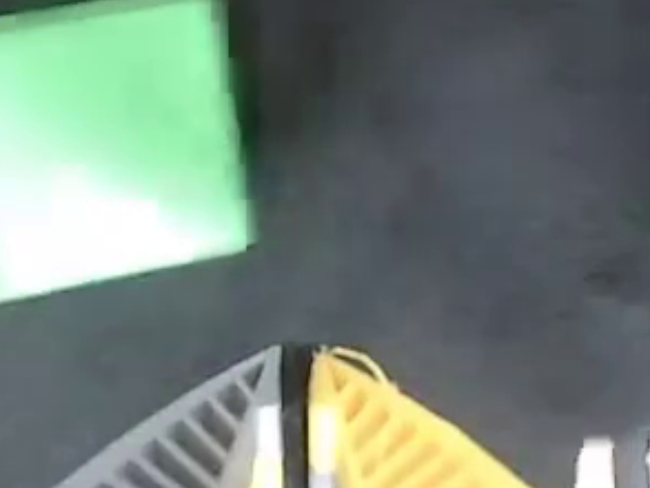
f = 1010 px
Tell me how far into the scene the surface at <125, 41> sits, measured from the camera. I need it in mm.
122
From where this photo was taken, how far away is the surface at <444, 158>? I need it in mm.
151
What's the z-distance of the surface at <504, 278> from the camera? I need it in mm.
163
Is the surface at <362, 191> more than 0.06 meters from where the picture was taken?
yep
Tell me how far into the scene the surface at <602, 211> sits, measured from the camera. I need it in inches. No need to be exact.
6
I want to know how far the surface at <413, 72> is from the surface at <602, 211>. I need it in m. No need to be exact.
0.04
